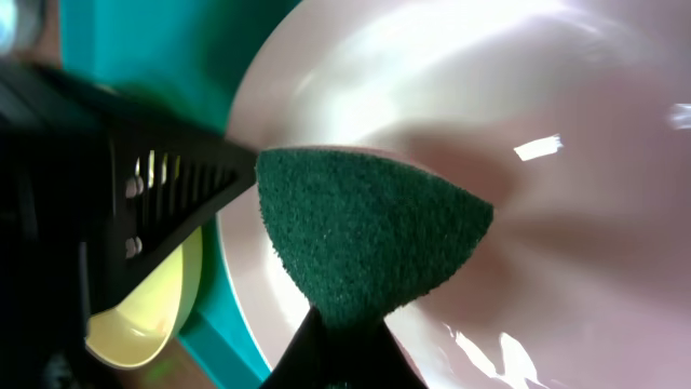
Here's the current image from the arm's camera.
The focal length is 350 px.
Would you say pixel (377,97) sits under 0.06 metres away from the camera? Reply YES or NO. NO
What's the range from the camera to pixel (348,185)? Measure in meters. approx. 0.080 metres
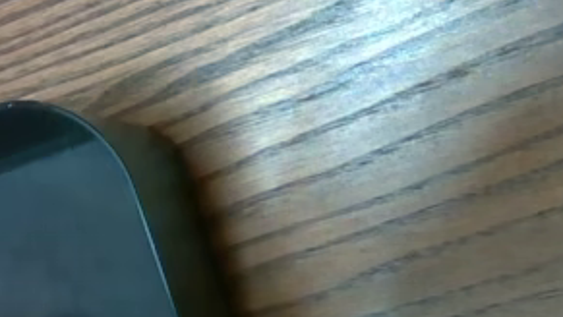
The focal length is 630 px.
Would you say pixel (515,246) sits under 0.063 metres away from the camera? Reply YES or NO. NO
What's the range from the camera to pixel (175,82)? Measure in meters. approx. 0.175 metres
